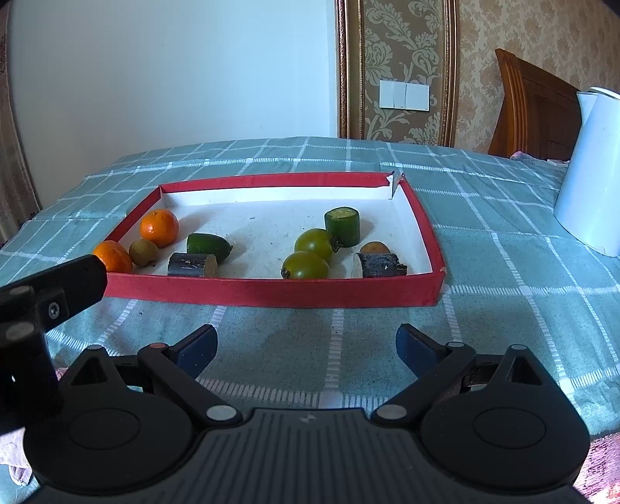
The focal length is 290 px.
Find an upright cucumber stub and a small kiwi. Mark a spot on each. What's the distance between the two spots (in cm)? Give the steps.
Upright cucumber stub: pixel (342, 226), depth ≈ 25.7 cm
Small kiwi: pixel (142, 252), depth ≈ 24.7 cm
Offset across the image ≈ 19.0 cm
Depth offset = 25.7 - 24.7 = 1.0 cm
Distance = √(offset across the image² + depth offset²) = √(19.0² + 1.0²) = 19.0 cm
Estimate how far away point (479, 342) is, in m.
0.178
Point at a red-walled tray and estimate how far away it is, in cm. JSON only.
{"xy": [271, 295], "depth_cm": 20.3}
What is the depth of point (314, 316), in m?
0.209
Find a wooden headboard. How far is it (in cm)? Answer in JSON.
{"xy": [531, 113], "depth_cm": 73.5}
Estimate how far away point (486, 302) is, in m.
0.208
